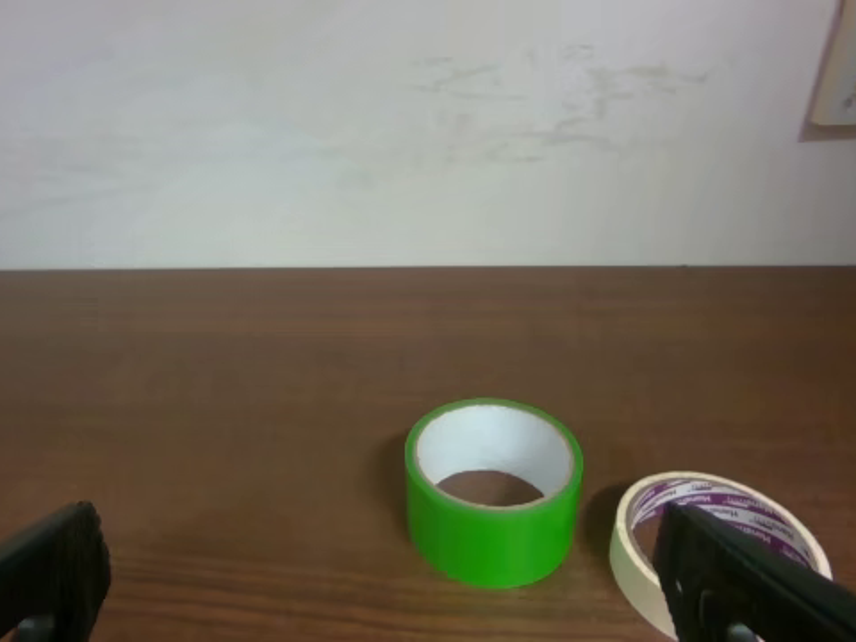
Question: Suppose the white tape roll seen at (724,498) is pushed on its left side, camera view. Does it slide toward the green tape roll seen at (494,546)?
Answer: No.

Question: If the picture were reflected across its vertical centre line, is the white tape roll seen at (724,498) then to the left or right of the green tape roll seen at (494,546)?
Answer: Left.

